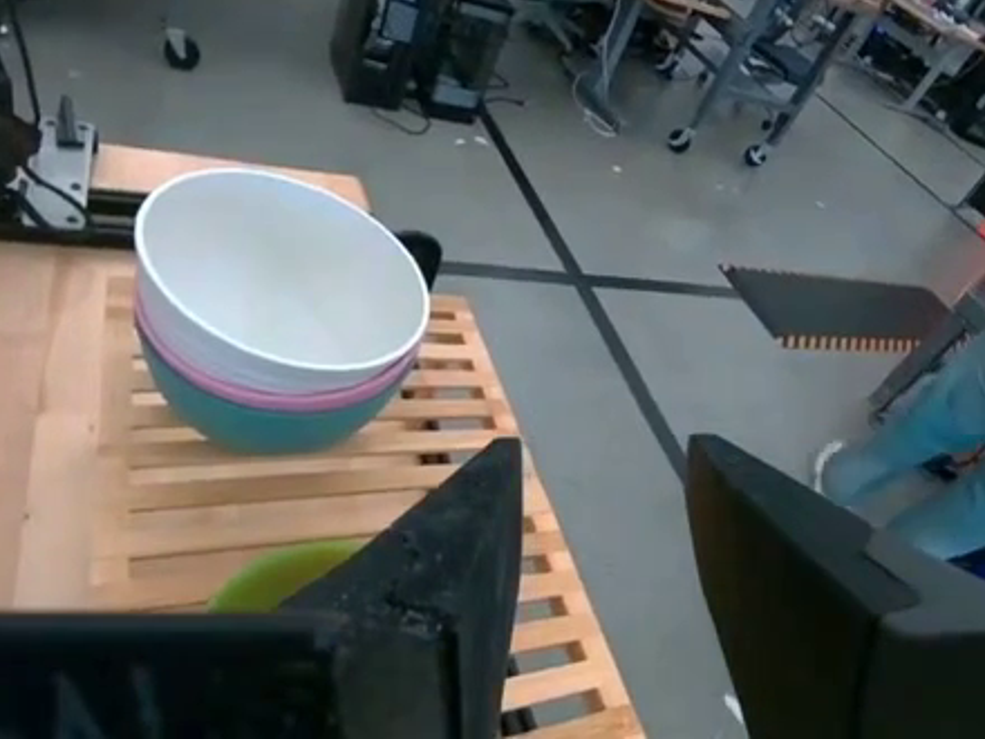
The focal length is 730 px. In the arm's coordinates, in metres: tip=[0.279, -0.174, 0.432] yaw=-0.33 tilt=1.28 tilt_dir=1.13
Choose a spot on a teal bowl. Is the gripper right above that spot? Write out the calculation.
Teal bowl: at (247, 428)
Going straight down, the gripper lands: below the picture
Error right in the picture: about -0.081 m
Error up in the picture: about 0.177 m
Picture right, in the arm's axes = (cos(yaw), sin(yaw)) = (cos(-0.33), sin(-0.33)) = (0.946, -0.324)
Picture up, in the arm's axes = (-sin(yaw), cos(yaw)) = (0.324, 0.946)
Move = error right * picture right + error up * picture up = -0.081 * (0.946, -0.324) + 0.177 * (0.324, 0.946) = (-0.019, 0.194) m
Target = tip + move = (0.279, -0.174) + (-0.019, 0.194) = (0.260, 0.020) m
Distance to move = sqrt((-0.019)^2 + 0.194^2) = 0.195 m
Lined up (within 0.02 m)? 0.195 >= 0.02, so no
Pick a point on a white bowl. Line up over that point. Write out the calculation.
White bowl: at (283, 292)
Going straight down, the gripper lands: below the picture
Error right in the picture: about -0.092 m
Error up in the picture: about 0.282 m
Picture right, in the arm's axes = (cos(yaw), sin(yaw)) = (cos(-0.33), sin(-0.33)) = (0.946, -0.324)
Picture up, in the arm's axes = (-sin(yaw), cos(yaw)) = (0.324, 0.946)
Move = error right * picture right + error up * picture up = -0.092 * (0.946, -0.324) + 0.282 * (0.324, 0.946) = (0.004, 0.297) m
Target = tip + move = (0.279, -0.174) + (0.004, 0.297) = (0.283, 0.123) m
Distance to move = sqrt(0.004^2 + 0.297^2) = 0.297 m
Lined up to begin with (within 0.02 m)? 0.297 >= 0.02, so no
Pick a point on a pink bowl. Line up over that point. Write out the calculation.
Pink bowl: at (321, 401)
Going straight down, the gripper lands: below the picture
Error right in the picture: about -0.050 m
Error up in the picture: about 0.180 m
Picture right, in the arm's axes = (cos(yaw), sin(yaw)) = (cos(-0.33), sin(-0.33)) = (0.946, -0.324)
Picture up, in the arm's axes = (-sin(yaw), cos(yaw)) = (0.324, 0.946)
Move = error right * picture right + error up * picture up = -0.050 * (0.946, -0.324) + 0.180 * (0.324, 0.946) = (0.011, 0.186) m
Target = tip + move = (0.279, -0.174) + (0.011, 0.186) = (0.290, 0.012) m
Distance to move = sqrt(0.011^2 + 0.186^2) = 0.186 m
Lined up to begin with (within 0.02 m)? 0.186 >= 0.02, so no
